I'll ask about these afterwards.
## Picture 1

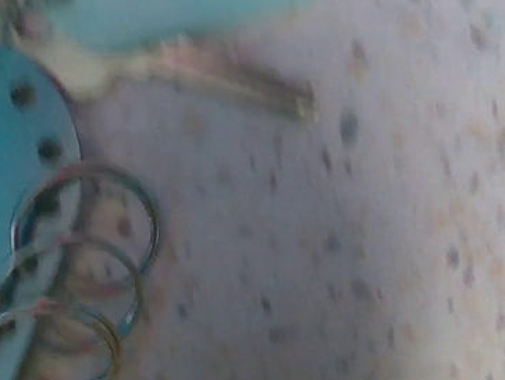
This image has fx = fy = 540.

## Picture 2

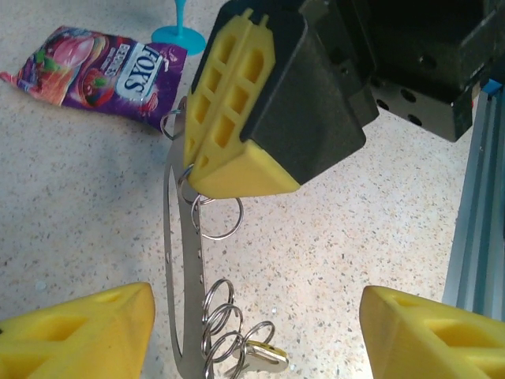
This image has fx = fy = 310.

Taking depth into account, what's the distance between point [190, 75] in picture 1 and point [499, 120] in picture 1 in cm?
5.3 cm
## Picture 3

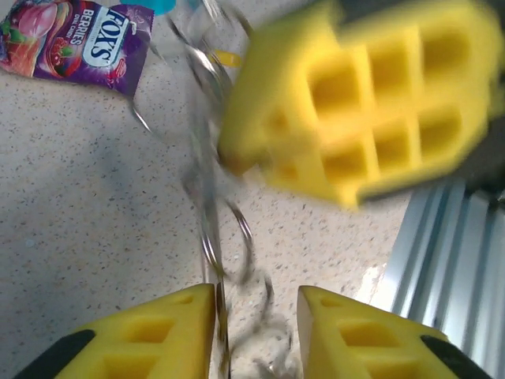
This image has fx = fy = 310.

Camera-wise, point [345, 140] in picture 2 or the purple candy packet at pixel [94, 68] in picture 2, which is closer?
Point [345, 140] in picture 2
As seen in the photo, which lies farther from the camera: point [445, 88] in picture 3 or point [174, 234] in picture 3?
Point [174, 234] in picture 3
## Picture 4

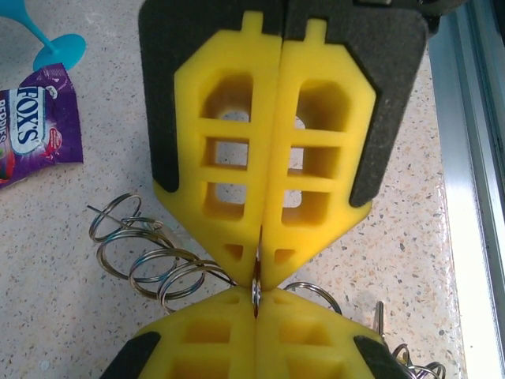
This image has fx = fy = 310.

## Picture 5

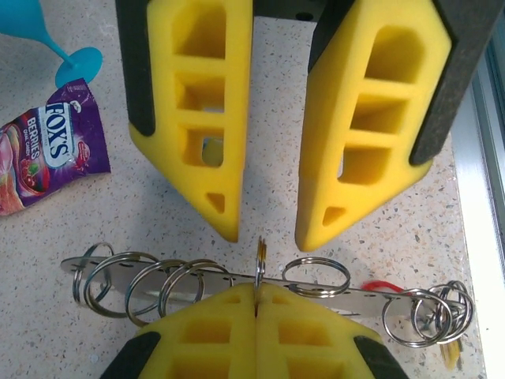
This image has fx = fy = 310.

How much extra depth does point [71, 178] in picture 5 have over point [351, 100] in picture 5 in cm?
25.3 cm
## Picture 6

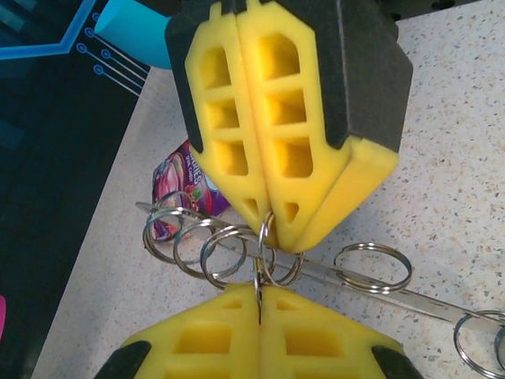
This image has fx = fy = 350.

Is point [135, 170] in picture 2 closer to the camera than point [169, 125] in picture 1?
No
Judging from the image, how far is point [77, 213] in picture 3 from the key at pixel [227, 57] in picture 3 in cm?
25.6 cm
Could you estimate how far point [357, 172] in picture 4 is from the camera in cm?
6.7 cm
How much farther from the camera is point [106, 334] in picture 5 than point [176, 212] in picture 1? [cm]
16.7 cm
